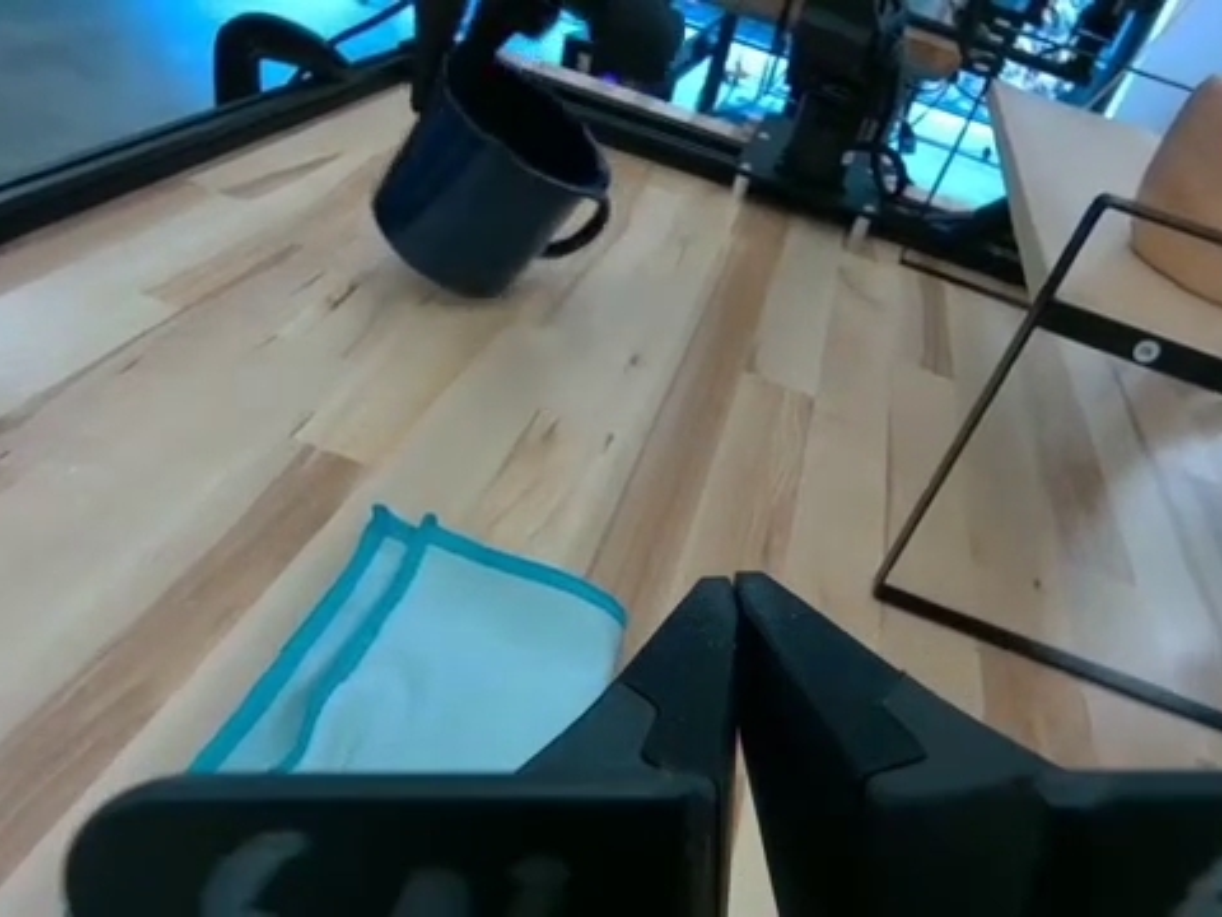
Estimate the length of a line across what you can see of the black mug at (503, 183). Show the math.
Actual size ≈ 12.3 cm
Edges: (448, 286), (551, 95)
Size in pixels = √((551 − 448)² + (286 − 95)²) = 217 px
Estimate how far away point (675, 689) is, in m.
0.07
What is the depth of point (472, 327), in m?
0.44
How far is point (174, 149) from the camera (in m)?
0.49
